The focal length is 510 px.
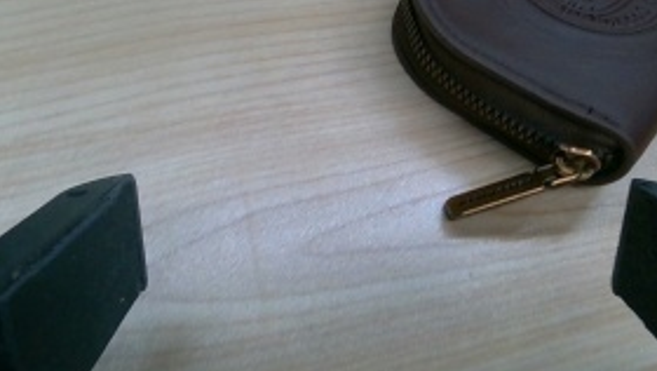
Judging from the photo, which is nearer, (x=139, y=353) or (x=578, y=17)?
(x=139, y=353)

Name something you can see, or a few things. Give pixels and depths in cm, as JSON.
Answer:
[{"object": "brown zip pouch", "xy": [571, 15], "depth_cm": 13.8}]

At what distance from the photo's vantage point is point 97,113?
13.6 cm

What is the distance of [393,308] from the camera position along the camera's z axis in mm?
119

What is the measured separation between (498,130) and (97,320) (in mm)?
110

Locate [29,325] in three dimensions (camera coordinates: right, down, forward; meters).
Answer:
(-0.036, 0.017, 0.062)

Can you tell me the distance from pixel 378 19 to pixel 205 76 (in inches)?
2.40

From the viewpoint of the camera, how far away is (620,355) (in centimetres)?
11.9

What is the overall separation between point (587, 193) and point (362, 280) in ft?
0.231

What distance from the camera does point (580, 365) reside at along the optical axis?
0.385 feet

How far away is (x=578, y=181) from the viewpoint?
0.438 ft

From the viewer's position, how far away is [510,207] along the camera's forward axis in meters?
0.136

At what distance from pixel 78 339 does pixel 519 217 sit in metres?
0.107

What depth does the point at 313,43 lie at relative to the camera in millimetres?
159

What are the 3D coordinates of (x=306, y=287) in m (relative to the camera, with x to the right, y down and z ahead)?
(-0.005, 0.024, 0.119)

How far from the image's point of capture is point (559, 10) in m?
0.139

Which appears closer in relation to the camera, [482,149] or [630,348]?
[630,348]
